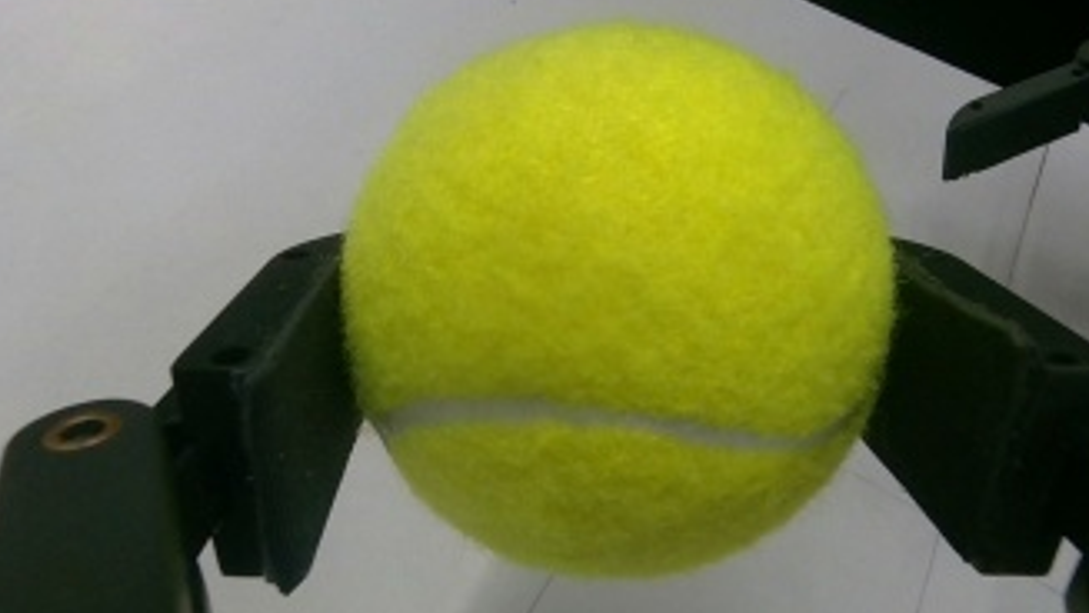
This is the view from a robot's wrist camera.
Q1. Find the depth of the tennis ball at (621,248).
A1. about 73 mm

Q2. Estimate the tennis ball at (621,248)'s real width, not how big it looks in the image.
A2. about 66 mm

